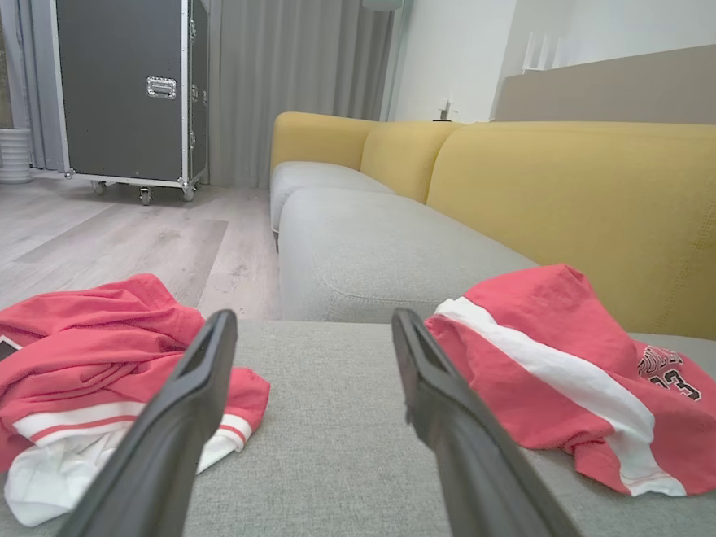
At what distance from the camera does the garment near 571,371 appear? approx. 0.284 metres
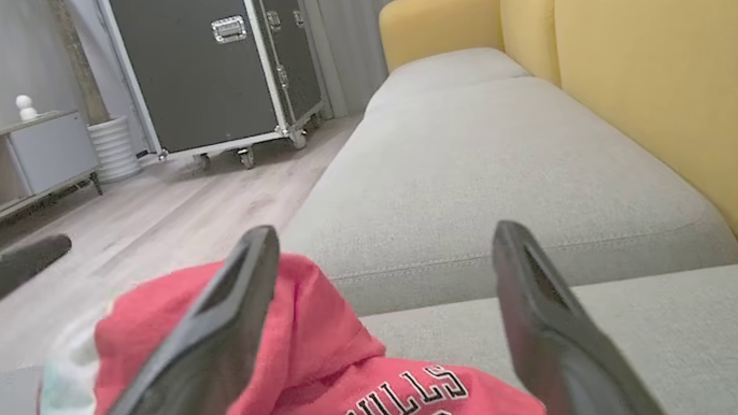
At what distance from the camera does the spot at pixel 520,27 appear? approx. 1.923 metres
